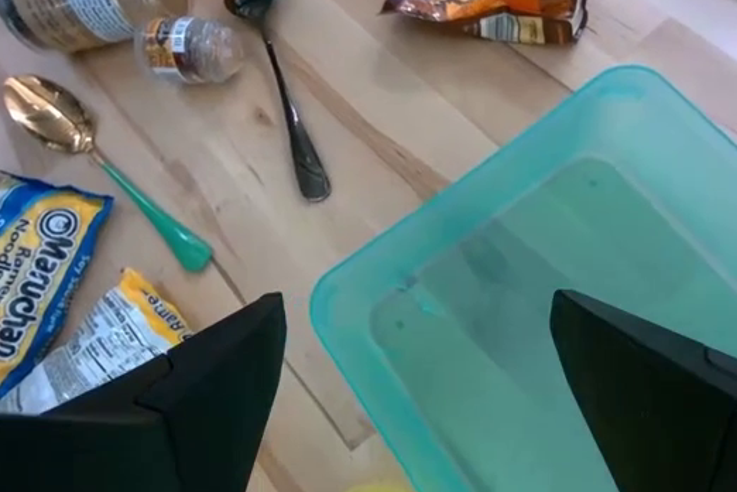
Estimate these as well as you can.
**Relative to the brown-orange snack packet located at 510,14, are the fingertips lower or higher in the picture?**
Lower

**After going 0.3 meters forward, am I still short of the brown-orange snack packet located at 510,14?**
Nope

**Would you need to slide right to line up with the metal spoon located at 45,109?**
Nope

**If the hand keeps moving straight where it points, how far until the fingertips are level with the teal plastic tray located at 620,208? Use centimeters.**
14.4 centimeters

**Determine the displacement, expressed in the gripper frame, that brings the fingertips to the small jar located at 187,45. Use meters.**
0.137 meters left; 0.068 meters up; 0.215 meters forward

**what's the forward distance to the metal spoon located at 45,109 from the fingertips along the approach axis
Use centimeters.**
22.7 centimeters

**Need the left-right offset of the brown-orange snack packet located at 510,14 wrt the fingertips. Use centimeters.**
6.2 centimeters right

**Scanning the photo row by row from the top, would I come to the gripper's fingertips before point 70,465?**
Yep

